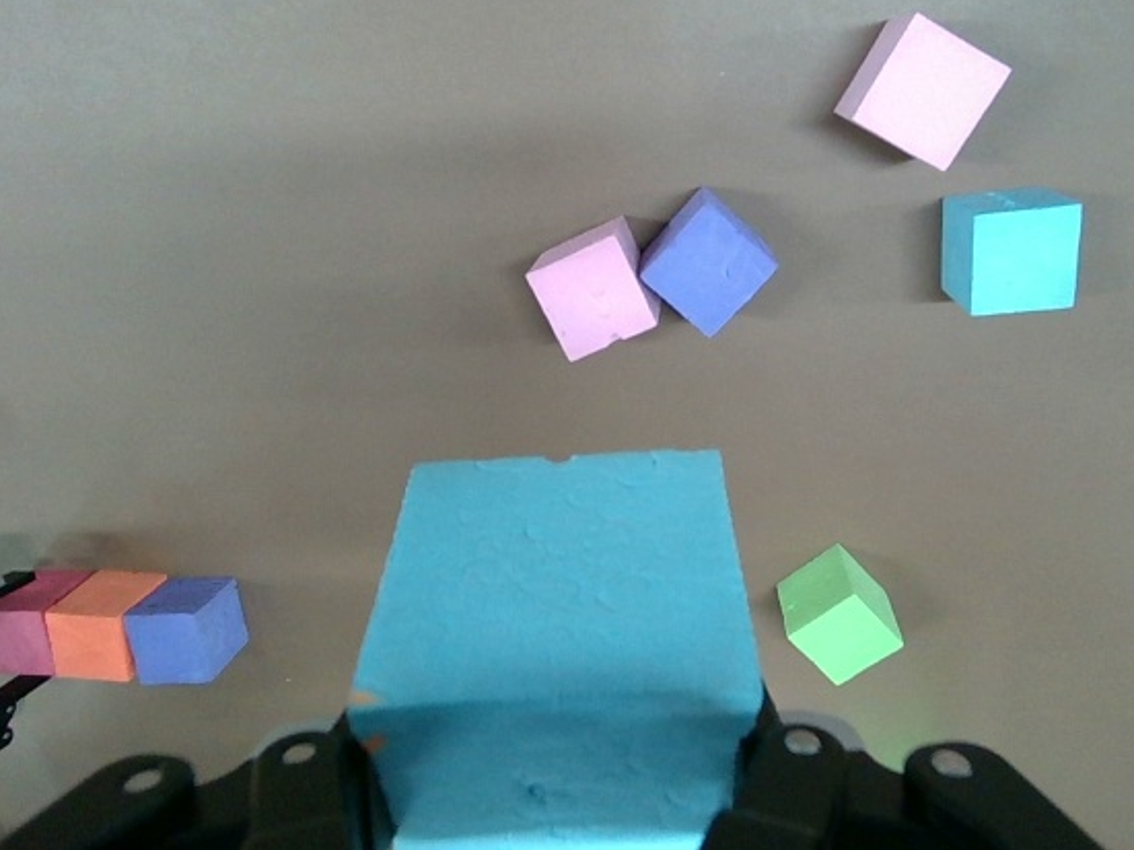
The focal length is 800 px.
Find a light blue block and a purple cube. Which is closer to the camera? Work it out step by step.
Light blue block: pixel (558, 682), depth: about 11.2 cm
Purple cube: pixel (188, 630), depth: about 60.7 cm
Compare the depths: 11.2 < 60.7
Closer to the camera: light blue block
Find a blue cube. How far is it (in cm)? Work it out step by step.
Position in the image: (1011, 245)
Edges: (1011, 190), (1011, 311)
Apparent span = 311 - 190 = 121 px
True span: about 7.4 cm
Depth = focal length * true span / apparent span = 800 * 7.4 / 121 = 48.9 cm
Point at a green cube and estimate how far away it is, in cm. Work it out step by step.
Position in the image: (840, 624)
Edges: (795, 645), (881, 587)
Apparent span = sqrt((881 - 795)^2 + (645 - 587)^2) = 104 px
True span: about 7.8 cm
Depth = focal length * true span / apparent span = 800 * 7.8 / 104 = 60.0 cm
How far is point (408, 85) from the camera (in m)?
0.495
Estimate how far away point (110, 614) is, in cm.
60.8
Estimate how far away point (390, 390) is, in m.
0.579
